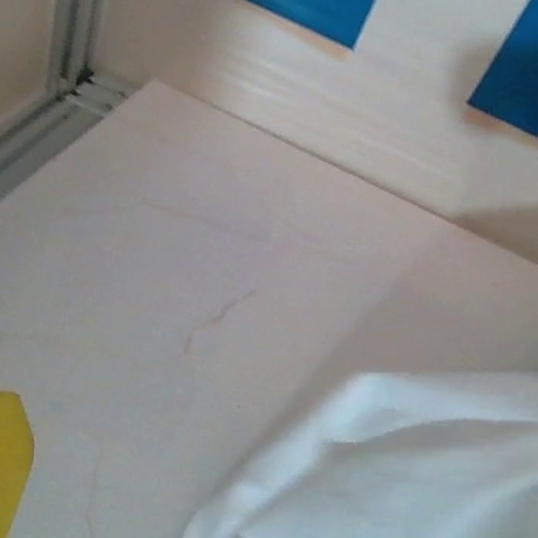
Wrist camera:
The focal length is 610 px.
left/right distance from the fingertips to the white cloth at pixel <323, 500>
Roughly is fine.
2 mm to the left.
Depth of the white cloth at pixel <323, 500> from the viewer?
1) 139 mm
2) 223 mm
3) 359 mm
3
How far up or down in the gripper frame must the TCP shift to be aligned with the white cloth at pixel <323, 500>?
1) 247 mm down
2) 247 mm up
1
